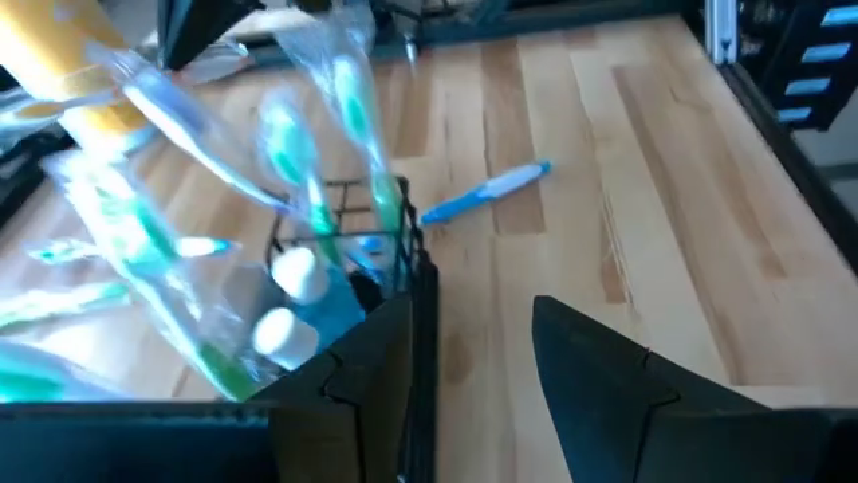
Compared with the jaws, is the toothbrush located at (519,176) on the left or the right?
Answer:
Right.
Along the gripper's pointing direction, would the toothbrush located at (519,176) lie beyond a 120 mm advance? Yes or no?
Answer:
Yes.
